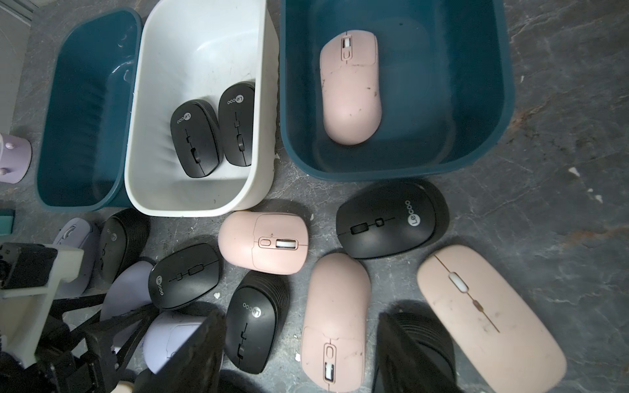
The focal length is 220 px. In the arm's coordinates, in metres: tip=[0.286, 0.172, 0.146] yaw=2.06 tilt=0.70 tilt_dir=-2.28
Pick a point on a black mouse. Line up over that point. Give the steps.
Black mouse: pixel (256, 322)
Spot straight below the gripper: (340, 279)
Offset right in the picture ~ -0.081 m
Offset up in the picture ~ -0.042 m
Picture right, in the arm's axes = (cos(yaw), sin(yaw)) = (cos(2.06), sin(2.06)) = (-0.470, 0.883)
Picture up, in the arm's axes = (-sin(yaw), cos(yaw)) = (-0.883, -0.470)
Move = offset right * picture right + offset up * picture up = -0.081 * (-0.470, 0.883) + (-0.042) * (-0.883, -0.470) = (0.075, -0.052) m
Target = tip + move = (0.286, 0.172) + (0.075, -0.052) = (0.361, 0.120) m
Distance to move = sqrt(0.075**2 + (-0.052)**2) = 0.091 m
Lined up already (within 0.02 m)? 0.091 >= 0.02, so no
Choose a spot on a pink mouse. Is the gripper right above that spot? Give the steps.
Pink mouse: pixel (335, 322)
Spot straight below the gripper: (340, 279)
Offset right in the picture ~ -0.003 m
Offset up in the picture ~ -0.031 m
Picture right, in the arm's axes = (cos(yaw), sin(yaw)) = (cos(2.06), sin(2.06)) = (-0.470, 0.883)
Picture up, in the arm's axes = (-sin(yaw), cos(yaw)) = (-0.883, -0.470)
Move = offset right * picture right + offset up * picture up = -0.003 * (-0.470, 0.883) + (-0.031) * (-0.883, -0.470) = (0.029, 0.012) m
Target = tip + move = (0.286, 0.172) + (0.029, 0.012) = (0.315, 0.184) m
Distance to move = sqrt(0.029**2 + 0.012**2) = 0.031 m
Lined up (within 0.02 m)? 0.031 >= 0.02, so no
